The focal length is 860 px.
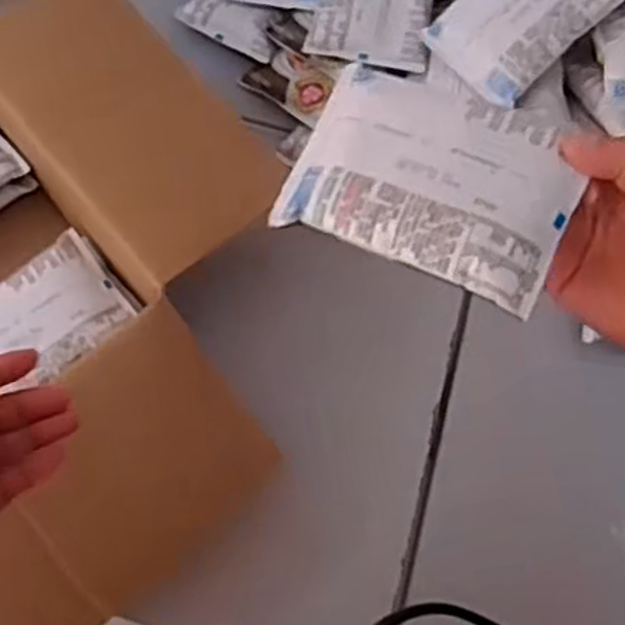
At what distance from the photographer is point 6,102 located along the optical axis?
58.8 centimetres

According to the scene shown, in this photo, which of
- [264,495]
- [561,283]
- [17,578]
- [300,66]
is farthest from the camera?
[300,66]

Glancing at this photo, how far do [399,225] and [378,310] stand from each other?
0.239 metres

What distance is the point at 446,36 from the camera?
2.230 ft

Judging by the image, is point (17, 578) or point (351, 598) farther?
point (351, 598)

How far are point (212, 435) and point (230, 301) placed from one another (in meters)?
0.090

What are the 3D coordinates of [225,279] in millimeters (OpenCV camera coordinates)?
(-61, -24, 585)

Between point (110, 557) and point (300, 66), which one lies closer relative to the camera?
point (110, 557)

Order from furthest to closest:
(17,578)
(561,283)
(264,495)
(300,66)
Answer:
(300,66) > (264,495) > (17,578) > (561,283)

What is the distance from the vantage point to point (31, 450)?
43.4 cm

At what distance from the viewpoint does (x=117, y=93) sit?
0.559 m

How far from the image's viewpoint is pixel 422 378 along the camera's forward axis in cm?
64.7

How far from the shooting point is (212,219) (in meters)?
0.584

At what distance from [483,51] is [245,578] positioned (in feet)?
1.385

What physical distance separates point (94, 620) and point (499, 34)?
50.0cm

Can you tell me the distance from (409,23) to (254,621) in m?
0.464

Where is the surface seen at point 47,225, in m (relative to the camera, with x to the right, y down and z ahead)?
(-0.214, -0.071, 0.672)

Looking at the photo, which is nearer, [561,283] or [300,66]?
[561,283]

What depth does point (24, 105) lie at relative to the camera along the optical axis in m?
0.572

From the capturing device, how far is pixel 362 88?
42.1cm

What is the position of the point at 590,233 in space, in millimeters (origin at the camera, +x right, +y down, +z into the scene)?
(135, -40, 432)

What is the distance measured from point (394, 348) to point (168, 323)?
0.173 metres

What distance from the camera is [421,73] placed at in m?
0.692
